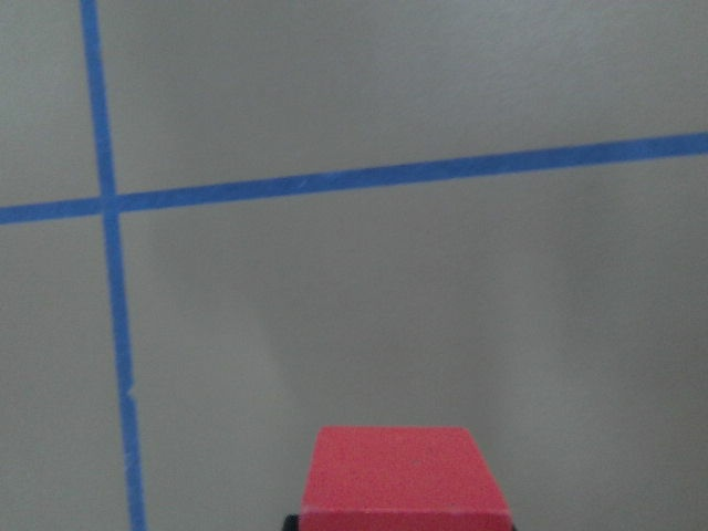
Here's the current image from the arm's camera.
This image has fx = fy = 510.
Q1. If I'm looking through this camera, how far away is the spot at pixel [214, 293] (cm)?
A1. 26.7

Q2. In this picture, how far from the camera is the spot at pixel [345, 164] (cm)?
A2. 25.4

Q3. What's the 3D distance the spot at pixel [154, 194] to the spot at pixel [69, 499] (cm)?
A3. 17.8

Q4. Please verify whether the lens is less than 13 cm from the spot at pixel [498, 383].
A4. no

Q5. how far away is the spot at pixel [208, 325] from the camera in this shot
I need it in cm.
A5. 26.8

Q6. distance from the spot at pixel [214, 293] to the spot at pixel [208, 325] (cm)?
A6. 1.7

